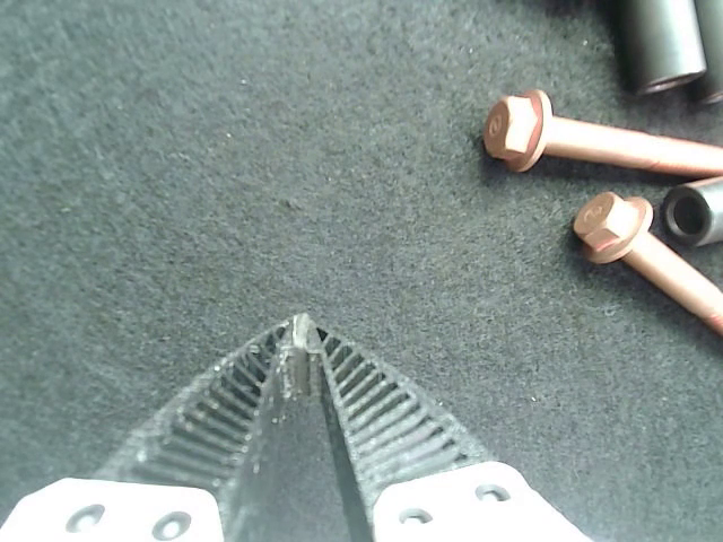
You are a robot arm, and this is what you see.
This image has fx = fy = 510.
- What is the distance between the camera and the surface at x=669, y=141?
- 177 mm.
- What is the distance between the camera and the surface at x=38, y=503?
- 74 mm.
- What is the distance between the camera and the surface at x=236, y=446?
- 92 mm.
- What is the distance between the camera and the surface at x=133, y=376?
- 158 mm.
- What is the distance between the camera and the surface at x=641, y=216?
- 168 mm.
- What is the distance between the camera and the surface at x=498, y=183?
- 180 mm.
